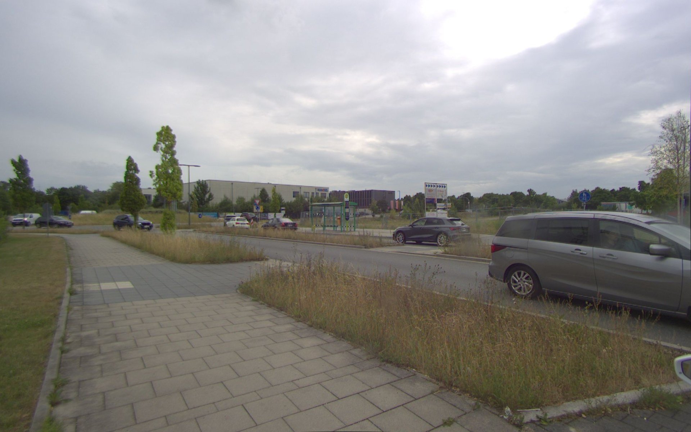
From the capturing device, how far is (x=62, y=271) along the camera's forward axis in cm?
870

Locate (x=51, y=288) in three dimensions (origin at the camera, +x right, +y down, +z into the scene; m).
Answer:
(-5.60, 1.27, 6.69)

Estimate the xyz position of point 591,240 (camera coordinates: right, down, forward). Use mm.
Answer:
(4321, 376, 6293)

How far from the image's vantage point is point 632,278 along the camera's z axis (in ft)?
17.5

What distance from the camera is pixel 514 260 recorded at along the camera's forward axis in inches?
270

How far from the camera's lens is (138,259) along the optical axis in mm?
11979

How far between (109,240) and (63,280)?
628 inches

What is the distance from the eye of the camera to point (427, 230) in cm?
1799

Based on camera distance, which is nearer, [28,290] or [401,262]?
[28,290]

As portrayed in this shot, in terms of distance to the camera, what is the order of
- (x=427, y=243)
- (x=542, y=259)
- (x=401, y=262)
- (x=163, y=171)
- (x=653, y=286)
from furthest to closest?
(x=163, y=171)
(x=427, y=243)
(x=401, y=262)
(x=542, y=259)
(x=653, y=286)

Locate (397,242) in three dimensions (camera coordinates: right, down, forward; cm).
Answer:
(242, 111, 1722)

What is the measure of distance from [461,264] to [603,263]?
4.84 m

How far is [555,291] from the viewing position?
640 centimetres

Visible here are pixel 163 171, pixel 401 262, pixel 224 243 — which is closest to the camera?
pixel 401 262

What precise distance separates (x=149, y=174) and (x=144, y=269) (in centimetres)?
1044

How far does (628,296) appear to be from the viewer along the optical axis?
5431 mm

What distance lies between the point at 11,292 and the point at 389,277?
6957mm

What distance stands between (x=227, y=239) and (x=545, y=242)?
36.3 ft

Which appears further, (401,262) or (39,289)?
(401,262)

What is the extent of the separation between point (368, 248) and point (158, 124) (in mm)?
12706

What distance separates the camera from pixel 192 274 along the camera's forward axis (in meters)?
9.30

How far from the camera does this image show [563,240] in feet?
20.2

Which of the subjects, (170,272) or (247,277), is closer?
(247,277)
